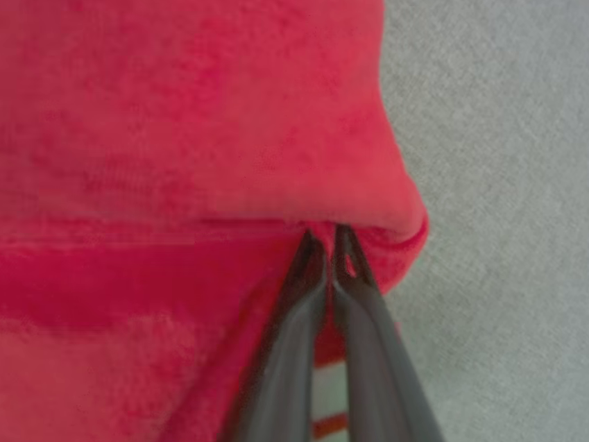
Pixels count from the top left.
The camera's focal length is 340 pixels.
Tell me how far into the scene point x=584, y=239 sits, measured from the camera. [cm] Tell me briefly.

The distance between the lens and point x=584, y=239 is 16.7 centimetres.

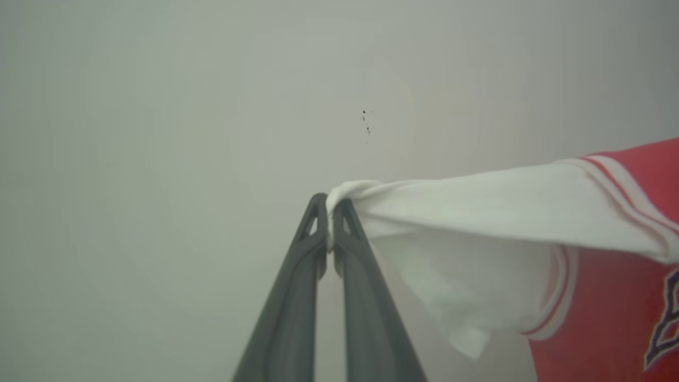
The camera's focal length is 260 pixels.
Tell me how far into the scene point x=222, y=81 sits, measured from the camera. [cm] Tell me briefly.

The distance between the lens and point x=222, y=81 is 40.4 centimetres.

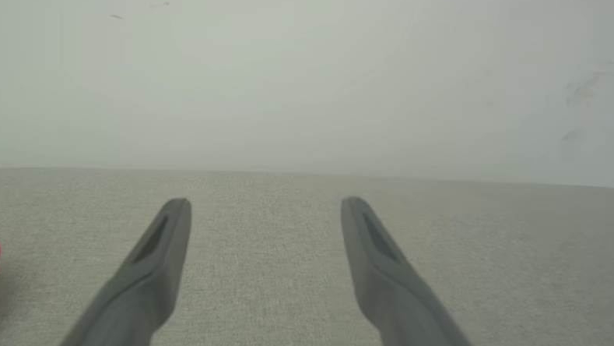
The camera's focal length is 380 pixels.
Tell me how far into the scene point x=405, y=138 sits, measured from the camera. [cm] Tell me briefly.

The distance between the lens and point x=405, y=138 is 72.1 centimetres.

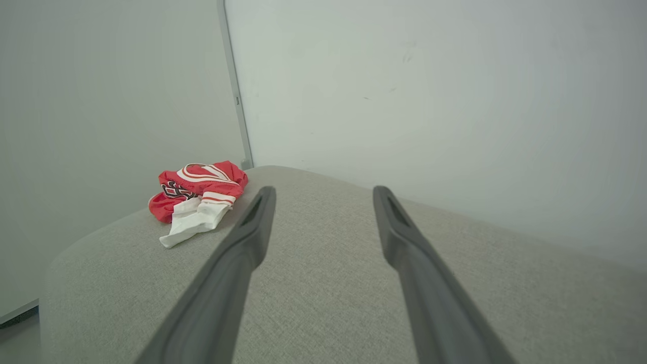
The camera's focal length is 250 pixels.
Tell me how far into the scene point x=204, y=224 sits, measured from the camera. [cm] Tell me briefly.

The distance between the lens and point x=204, y=224 is 37.4 centimetres.

